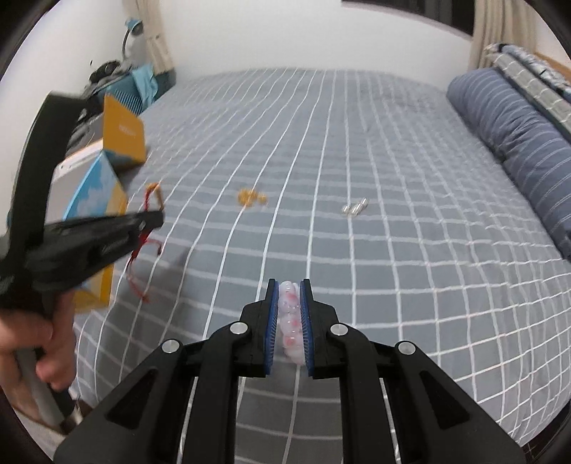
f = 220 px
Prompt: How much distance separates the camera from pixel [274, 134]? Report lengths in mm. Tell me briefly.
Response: Pixel [274, 134] is at a depth of 481 mm.

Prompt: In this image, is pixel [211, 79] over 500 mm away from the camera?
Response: Yes

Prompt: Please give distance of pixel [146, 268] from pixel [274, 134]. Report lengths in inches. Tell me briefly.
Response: Pixel [146, 268] and pixel [274, 134] are 15.6 in apart.

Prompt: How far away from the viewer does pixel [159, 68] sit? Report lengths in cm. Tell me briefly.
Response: The z-distance from the camera to pixel [159, 68] is 77.4 cm.

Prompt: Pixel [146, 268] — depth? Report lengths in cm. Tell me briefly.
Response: Pixel [146, 268] appears at a camera distance of 24.1 cm.

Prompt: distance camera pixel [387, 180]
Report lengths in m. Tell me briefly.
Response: In this image, the depth of pixel [387, 180] is roughly 0.343 m.

